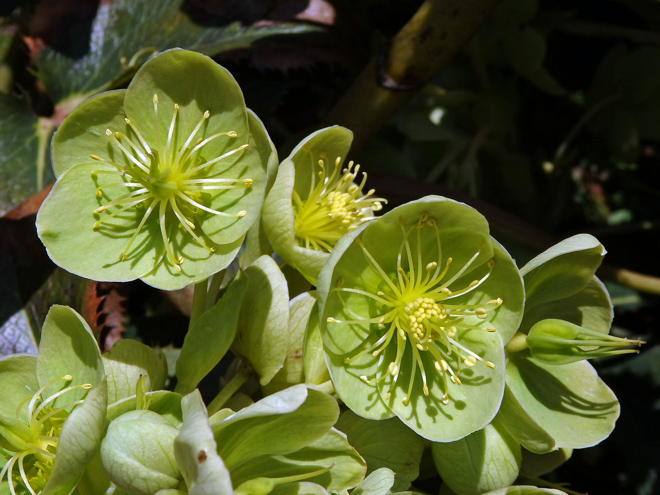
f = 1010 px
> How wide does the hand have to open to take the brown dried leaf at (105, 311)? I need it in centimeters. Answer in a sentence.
The estimated width of the brown dried leaf at (105, 311) is 1.0cm.
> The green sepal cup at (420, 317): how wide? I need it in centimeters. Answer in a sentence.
The true width of the green sepal cup at (420, 317) is 4.2cm.
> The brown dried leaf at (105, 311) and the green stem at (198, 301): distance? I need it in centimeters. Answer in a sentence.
distance from the brown dried leaf at (105, 311) to the green stem at (198, 301) is roughly 3.6cm
